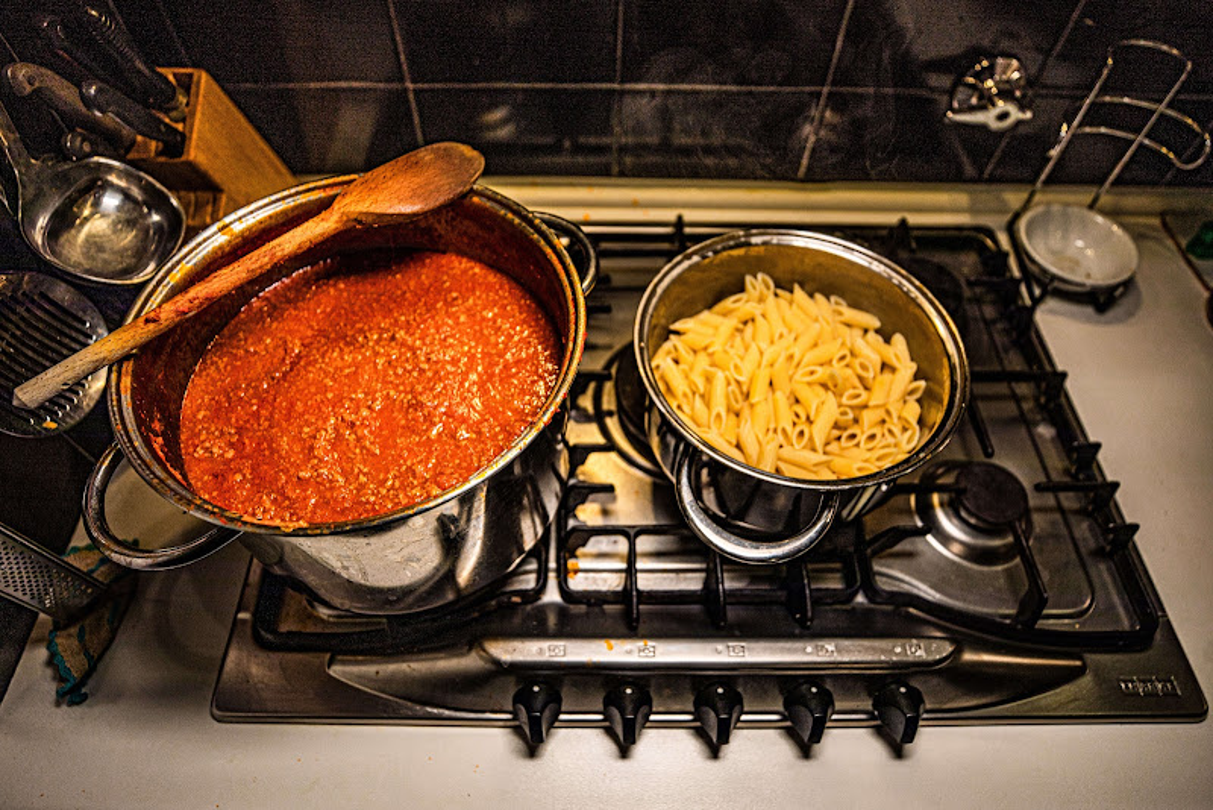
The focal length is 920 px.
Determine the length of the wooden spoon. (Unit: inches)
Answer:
13.0in
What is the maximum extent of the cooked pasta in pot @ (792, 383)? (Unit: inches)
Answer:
7.5in
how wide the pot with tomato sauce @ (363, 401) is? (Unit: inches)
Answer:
11.0in
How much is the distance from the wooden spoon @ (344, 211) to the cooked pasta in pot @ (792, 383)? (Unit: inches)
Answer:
12.8in
